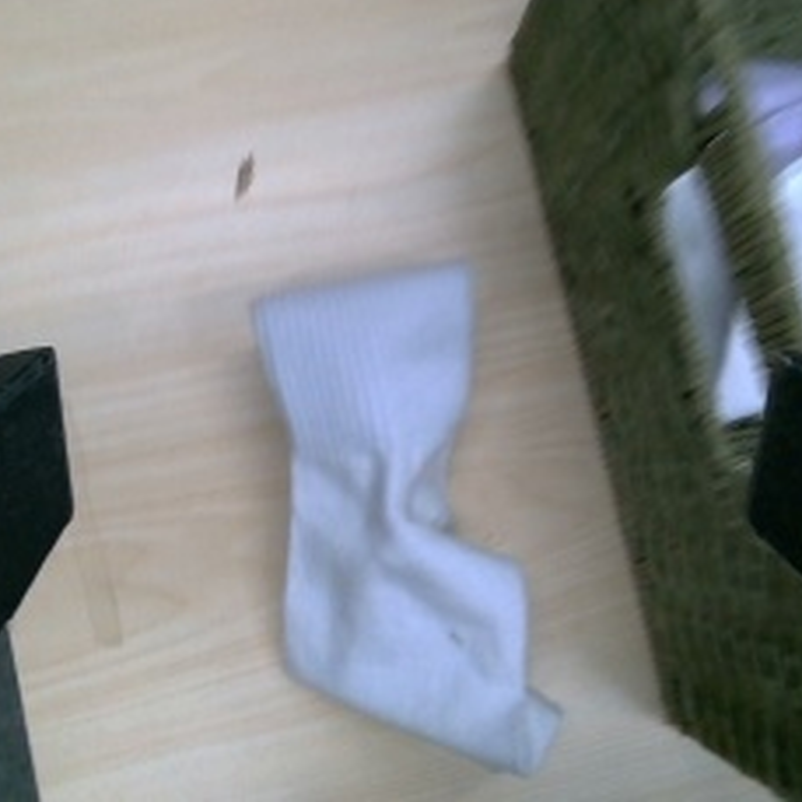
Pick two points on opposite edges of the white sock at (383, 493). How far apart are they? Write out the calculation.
Real size ~ 15.1 cm
Edges: (340, 286), (434, 739)
Apparent size = sqrt((434 - 340)**2 + (739 - 286)**2) = 463 px
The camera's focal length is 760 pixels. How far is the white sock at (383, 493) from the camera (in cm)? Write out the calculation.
Distance = focal length * real size / apparent size = 760 * 15.1 / 463 = 24.8 cm
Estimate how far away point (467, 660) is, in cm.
25.0
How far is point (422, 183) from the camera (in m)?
0.29
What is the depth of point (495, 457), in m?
0.28
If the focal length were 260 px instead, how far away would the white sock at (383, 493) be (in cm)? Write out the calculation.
Distance = focal length * real size / apparent size = 260 * 15.1 / 463 = 8.5 cm
